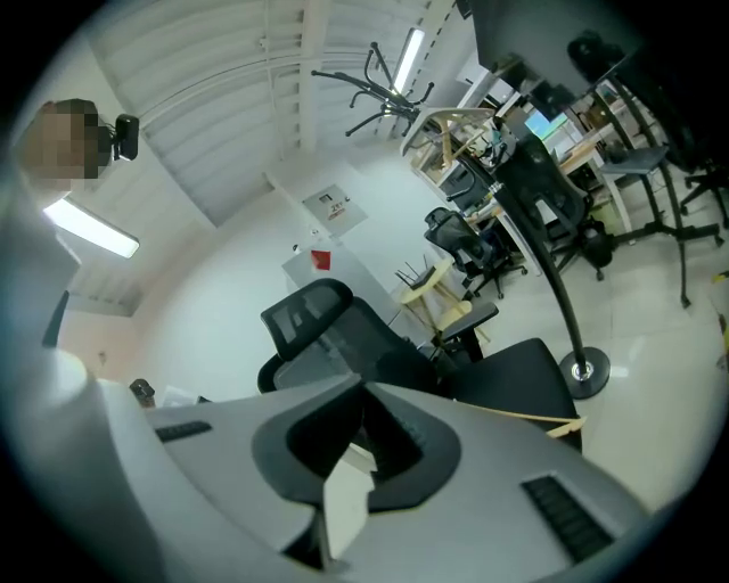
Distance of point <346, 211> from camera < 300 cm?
yes

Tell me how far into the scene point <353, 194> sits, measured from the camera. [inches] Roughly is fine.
Close to 75 in.

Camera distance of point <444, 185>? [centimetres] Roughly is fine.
About 251 cm.

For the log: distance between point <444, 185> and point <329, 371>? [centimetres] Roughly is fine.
My estimate is 323 cm.

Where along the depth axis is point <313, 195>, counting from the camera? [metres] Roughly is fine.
Its depth is about 1.77 m.

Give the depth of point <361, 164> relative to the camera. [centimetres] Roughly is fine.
221 cm or so.

